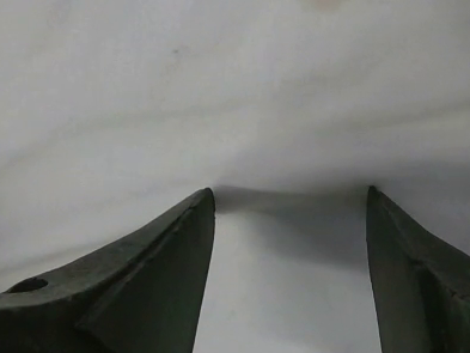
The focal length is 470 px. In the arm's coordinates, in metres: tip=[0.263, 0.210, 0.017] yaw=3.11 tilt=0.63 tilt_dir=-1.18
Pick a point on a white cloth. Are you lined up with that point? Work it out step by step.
White cloth: pixel (286, 35)
Going straight down, the gripper lands at: (296, 194)
Offset right in the image ≈ -0.003 m
Offset up in the image ≈ 0.051 m
Image right, in the arm's axes = (cos(yaw), sin(yaw)) = (cos(3.11), sin(3.11)) = (-1.000, 0.032)
Image up, in the arm's axes = (-sin(yaw), cos(yaw)) = (-0.032, -1.000)
Move = offset right × image right + offset up × image up = -0.003 × (-1.000, 0.032) + 0.051 × (-0.032, -1.000) = (0.001, -0.051) m
Target = tip + move = (0.263, 0.210) + (0.001, -0.051) = (0.264, 0.159) m
Distance to move = √(0.001² + (-0.051)²) = 0.051 m
Lined up (within 0.02 m)? 0.051 ≥ 0.02, so no
